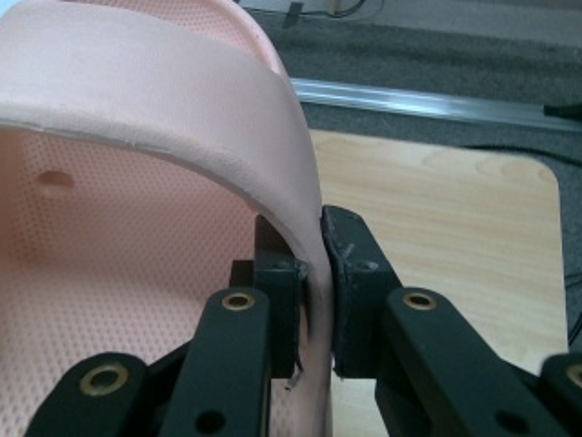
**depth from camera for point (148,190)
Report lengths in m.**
0.164 metres

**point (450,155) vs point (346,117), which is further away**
point (346,117)

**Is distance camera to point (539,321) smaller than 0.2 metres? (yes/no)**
no

